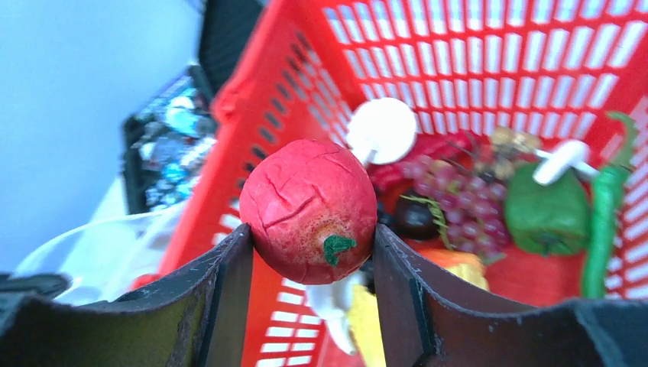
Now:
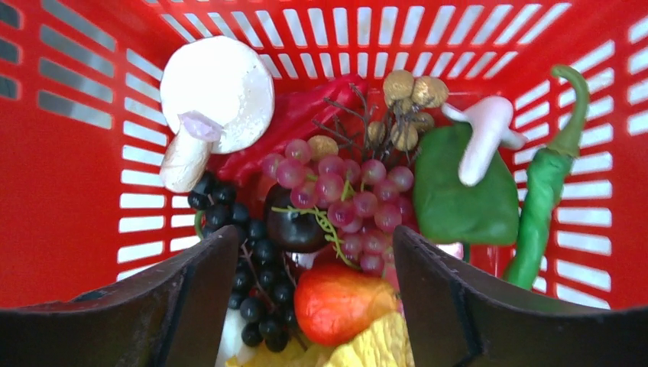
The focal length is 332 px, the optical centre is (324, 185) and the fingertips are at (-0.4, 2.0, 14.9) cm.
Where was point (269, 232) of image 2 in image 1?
[396, 219]
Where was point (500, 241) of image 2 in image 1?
[570, 230]
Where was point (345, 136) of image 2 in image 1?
[459, 164]
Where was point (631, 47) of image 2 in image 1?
out of view
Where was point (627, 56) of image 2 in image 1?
out of view
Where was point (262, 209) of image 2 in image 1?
[393, 206]
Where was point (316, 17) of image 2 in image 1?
[448, 87]
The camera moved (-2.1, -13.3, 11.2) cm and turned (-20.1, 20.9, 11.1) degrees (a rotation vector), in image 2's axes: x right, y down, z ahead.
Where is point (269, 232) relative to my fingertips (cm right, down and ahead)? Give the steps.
In image 1: (396, 219)
Lens distortion: small
With the camera's turn undone = (396, 219) rotated by (20.1, -20.9, -11.1) degrees = (267, 97)
Shift in y = 97 - 232 = -135 px
Pixels from centre = 97 - 185 = -88 px
Depth = (focal length * move down - pixels from centre * move ahead) / shift = (332 * (-13.3) - (-88) * 11.2) / (-135) = (-4415.6 - (-985.6)) / (-135) = -3430 / (-135) = 25.4 cm
Right of the camera = (x - centre x) * depth / focal length = (269 - 324) * 25.4 / 332 = -4.2 cm
Down from the camera = (y - centre y) * depth / focal length = (232 - 185) * 25.4 / 332 = 3.6 cm
From the fingertips = (right, down, depth) - fingertips = (-4.2, 3.6, 25.4) - (-0.4, 2.0, 14.9) = (-3.8, 1.6, 10.5) cm
Between the fingers? no
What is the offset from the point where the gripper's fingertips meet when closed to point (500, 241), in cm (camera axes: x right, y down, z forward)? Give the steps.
In image 1: (570, 230)
Lens distortion: small
With the camera's turn undone = (570, 230) rotated by (20.1, -20.9, -11.1) degrees = (414, 83)
Shift in y = 83 - 241 = -158 px
Pixels from centre = 83 - 185 = -102 px
Depth = (focal length * move down - pixels from centre * move ahead) / shift = (332 * (-13.3) - (-102) * 11.2) / (-158) = (-4415.6 - (-1142.4)) / (-158) = -3273.2 / (-158) = 20.7 cm
Right of the camera = (x - centre x) * depth / focal length = (500 - 324) * 20.7 / 332 = 11.0 cm
Down from the camera = (y - centre y) * depth / focal length = (241 - 185) * 20.7 / 332 = 3.5 cm
From the fingertips = (right, down, depth) - fingertips = (11.0, 3.5, 20.7) - (-0.4, 2.0, 14.9) = (11.4, 1.5, 5.8) cm
Between the fingers? no
